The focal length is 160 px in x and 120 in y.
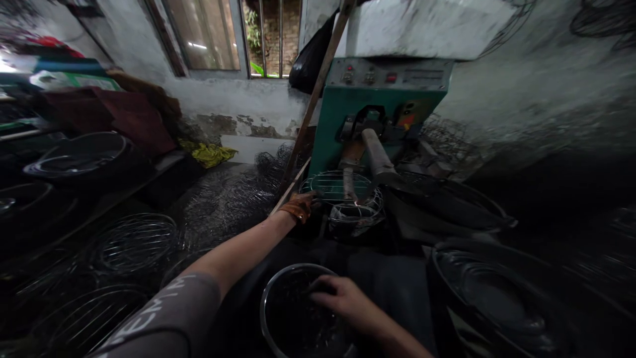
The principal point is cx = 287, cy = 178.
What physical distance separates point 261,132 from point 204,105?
553 millimetres

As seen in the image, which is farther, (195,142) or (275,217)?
(195,142)

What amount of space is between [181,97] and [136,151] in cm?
79.5

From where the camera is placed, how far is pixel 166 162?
113.0 cm

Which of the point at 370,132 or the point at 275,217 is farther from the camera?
the point at 370,132

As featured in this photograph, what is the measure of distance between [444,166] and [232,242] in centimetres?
57.6

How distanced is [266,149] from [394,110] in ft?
3.77

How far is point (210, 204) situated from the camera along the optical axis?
1183mm

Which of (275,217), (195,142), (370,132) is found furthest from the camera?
(195,142)

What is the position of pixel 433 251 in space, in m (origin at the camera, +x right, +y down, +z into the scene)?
(0.542, 0.358, 0.574)

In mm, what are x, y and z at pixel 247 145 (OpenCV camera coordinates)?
(-399, -458, 1564)

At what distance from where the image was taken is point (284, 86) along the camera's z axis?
1.09 meters

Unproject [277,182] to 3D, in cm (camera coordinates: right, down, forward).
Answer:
(-6.2, 2.7, 101.2)

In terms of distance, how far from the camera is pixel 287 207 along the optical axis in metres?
0.36

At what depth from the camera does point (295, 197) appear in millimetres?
398

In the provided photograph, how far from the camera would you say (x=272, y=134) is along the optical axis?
146.4 cm

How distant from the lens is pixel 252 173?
1.57m

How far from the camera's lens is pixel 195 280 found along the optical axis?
220mm

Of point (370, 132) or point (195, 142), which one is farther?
point (195, 142)

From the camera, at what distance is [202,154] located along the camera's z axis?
1477mm

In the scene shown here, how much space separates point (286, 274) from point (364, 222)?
692mm

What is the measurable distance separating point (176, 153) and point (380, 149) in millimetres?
1462

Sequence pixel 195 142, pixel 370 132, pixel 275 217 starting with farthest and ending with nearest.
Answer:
pixel 195 142, pixel 370 132, pixel 275 217
